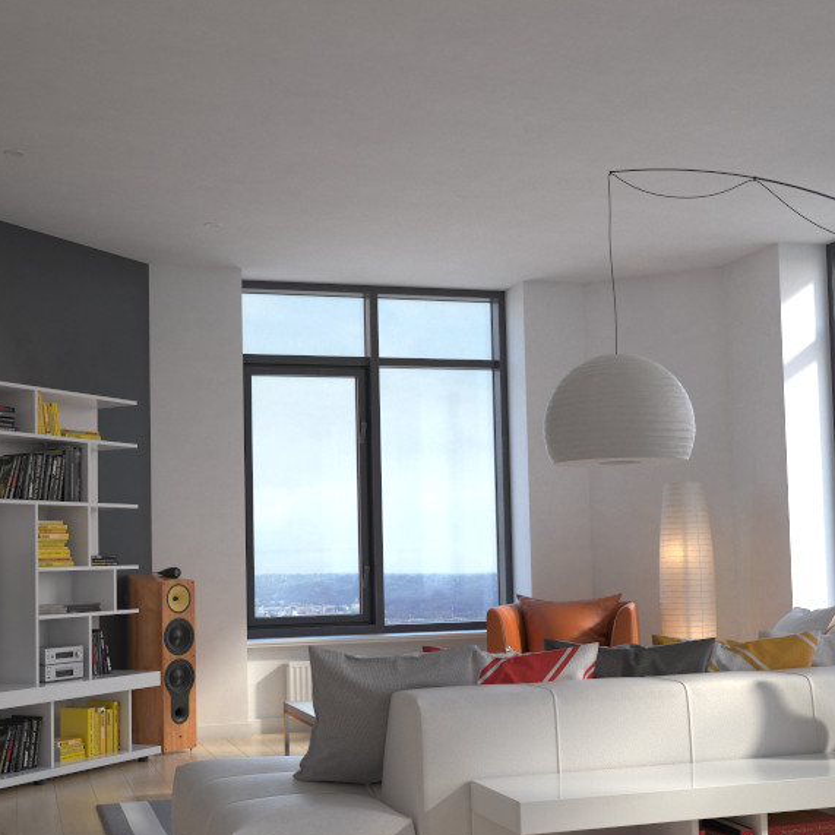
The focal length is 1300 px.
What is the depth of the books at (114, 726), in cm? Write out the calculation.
Edge pixels: (114, 700), (114, 752)
True size ≈ 29.2 cm
Size in the image = 752 - 700 = 52 px
Distance = focal length × true size / size in the image = 1300 × 29.2 / 52 = 730.0 cm
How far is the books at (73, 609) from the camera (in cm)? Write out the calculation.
Edge pixels: (38, 609), (101, 607)
True size ≈ 34.7 cm
Size in the image = √((101 - 38)² + (609 - 607)²) = 63 px
Distance = focal length × true size / size in the image = 1300 × 34.7 / 63 = 716.0 cm
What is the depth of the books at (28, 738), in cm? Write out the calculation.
Edge pixels: (27, 715), (26, 769)
True size ≈ 27.7 cm
Size in the image = √((27 - 26)² + (769 - 715)²) = 54 px
Distance = focal length × true size / size in the image = 1300 × 27.7 / 54 = 666.9 cm
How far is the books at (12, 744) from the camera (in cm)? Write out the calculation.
Edge pixels: (16, 721), (9, 773)
True size ≈ 26.3 cm
Size in the image = √((16 - 9)² + (773 - 721)²) = 52 px
Distance = focal length × true size / size in the image = 1300 × 26.3 / 52 = 657.5 cm
